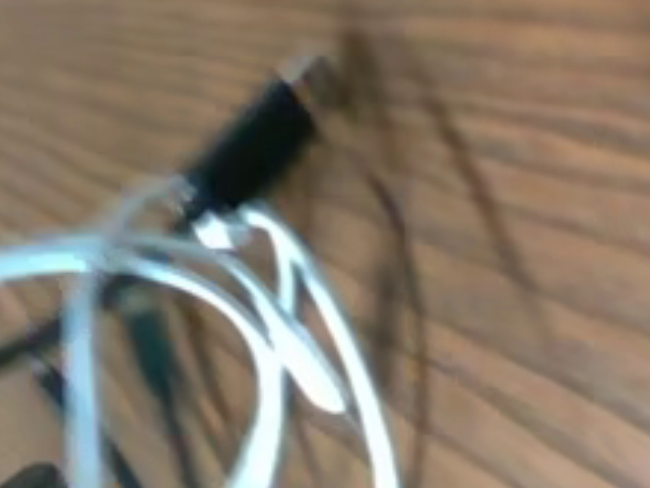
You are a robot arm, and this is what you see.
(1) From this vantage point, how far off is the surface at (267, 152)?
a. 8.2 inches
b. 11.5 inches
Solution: a
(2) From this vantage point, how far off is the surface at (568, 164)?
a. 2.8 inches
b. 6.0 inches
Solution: b
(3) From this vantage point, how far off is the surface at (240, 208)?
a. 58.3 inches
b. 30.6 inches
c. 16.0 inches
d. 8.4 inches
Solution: d
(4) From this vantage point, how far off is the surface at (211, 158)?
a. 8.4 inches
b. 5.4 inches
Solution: a
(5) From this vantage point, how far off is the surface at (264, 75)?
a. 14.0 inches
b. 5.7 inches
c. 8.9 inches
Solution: c
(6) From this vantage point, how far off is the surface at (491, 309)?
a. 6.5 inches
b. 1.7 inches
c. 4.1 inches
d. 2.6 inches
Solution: a
